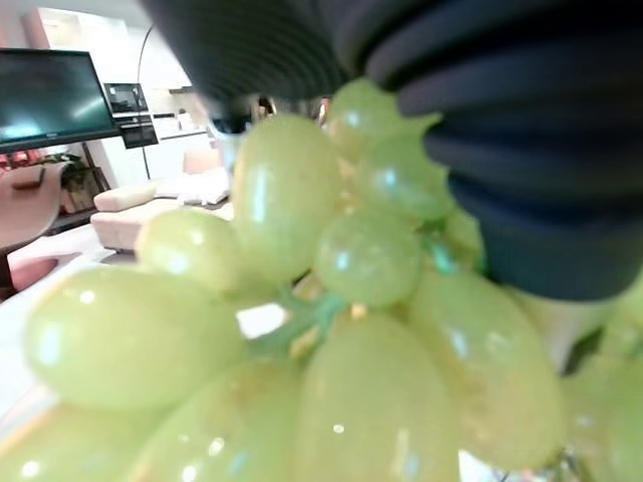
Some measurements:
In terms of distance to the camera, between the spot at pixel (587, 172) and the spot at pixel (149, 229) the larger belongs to the spot at pixel (149, 229).
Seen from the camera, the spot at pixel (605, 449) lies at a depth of 65 millimetres.
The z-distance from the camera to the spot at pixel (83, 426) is 49 millimetres.
